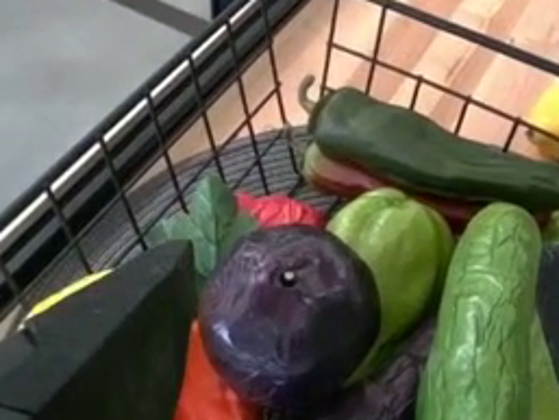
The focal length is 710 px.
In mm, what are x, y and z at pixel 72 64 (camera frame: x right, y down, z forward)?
(-493, -351, 1691)

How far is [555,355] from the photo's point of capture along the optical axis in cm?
10.1

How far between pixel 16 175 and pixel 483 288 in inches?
54.46

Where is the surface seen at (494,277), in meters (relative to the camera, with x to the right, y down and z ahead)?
(0.078, 0.024, 0.252)

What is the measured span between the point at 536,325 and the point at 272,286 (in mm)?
103

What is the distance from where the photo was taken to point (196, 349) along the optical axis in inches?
11.37

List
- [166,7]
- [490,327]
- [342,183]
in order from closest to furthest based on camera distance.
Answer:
[490,327]
[342,183]
[166,7]

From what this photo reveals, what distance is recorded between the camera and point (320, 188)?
0.366 meters

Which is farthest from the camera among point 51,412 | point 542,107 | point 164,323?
point 542,107

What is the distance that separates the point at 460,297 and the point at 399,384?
0.130 ft

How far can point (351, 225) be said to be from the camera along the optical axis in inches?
11.81

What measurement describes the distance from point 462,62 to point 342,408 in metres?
0.298

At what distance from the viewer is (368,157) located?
0.319m

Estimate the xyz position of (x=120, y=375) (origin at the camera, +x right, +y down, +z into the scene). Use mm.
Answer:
(-17, 17, 77)

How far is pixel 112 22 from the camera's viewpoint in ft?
5.875

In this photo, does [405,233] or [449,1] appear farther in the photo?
[449,1]

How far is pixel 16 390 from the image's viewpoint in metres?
0.064

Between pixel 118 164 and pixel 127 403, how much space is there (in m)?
0.340

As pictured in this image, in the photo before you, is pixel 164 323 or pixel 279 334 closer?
pixel 164 323

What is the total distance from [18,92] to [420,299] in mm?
1525

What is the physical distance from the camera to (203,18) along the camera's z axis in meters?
1.797

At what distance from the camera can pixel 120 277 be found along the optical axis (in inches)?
3.61
